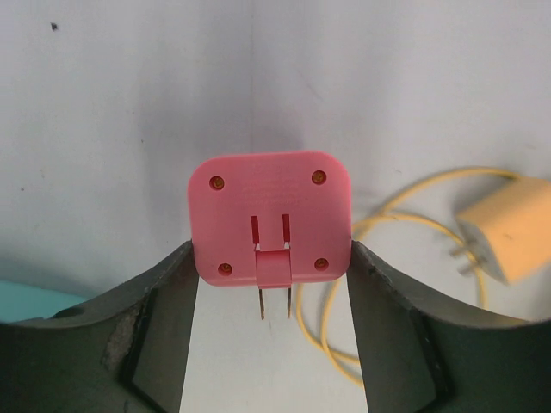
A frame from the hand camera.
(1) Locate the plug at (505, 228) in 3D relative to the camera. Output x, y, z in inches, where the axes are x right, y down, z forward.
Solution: (4.7, 0.4, 6.8)
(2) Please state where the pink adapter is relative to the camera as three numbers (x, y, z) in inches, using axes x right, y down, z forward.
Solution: (-0.1, 0.1, 5.2)
